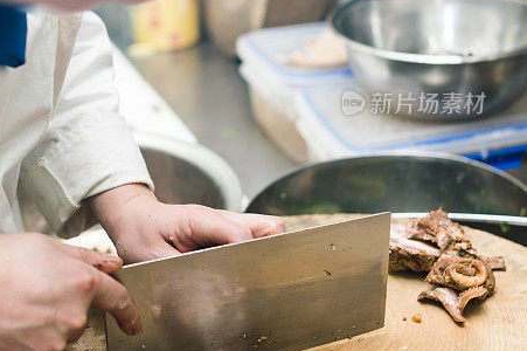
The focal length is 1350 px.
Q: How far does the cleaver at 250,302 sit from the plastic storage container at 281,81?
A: Approximately 0.83 m
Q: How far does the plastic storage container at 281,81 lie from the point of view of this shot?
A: Approximately 1.71 m
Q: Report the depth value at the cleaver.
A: Approximately 0.90 m
